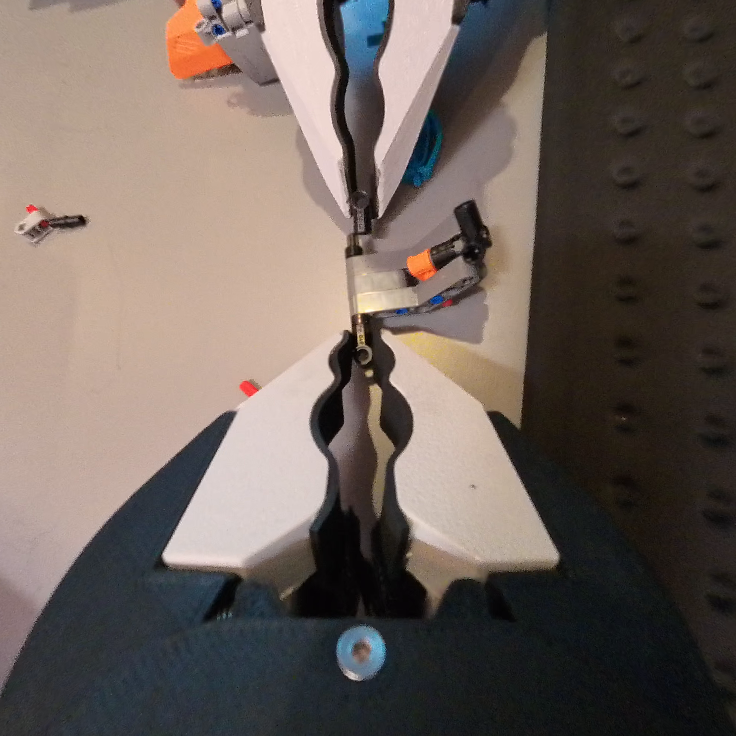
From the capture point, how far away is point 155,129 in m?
0.211

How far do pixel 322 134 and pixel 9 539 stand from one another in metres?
0.203

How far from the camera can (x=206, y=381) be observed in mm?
168

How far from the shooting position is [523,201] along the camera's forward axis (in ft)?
0.554

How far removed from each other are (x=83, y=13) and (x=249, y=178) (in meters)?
0.178

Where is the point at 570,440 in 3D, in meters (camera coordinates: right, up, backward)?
(0.064, -0.023, -0.126)

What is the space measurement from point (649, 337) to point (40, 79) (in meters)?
0.340

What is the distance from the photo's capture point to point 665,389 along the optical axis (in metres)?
0.123

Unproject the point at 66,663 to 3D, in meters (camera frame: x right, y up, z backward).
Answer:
(-0.039, -0.038, -0.050)

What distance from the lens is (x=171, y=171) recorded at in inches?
7.95

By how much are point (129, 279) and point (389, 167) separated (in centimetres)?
13.0

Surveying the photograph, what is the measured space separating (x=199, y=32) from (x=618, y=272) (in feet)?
0.671

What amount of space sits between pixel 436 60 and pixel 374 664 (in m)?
0.159

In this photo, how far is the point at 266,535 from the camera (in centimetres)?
6.6

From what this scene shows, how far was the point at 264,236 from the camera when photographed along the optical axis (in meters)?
0.183

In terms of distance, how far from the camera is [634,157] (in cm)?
14.5

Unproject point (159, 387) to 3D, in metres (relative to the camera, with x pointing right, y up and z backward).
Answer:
(-0.090, -0.009, -0.170)

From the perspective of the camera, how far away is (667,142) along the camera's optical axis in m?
0.144
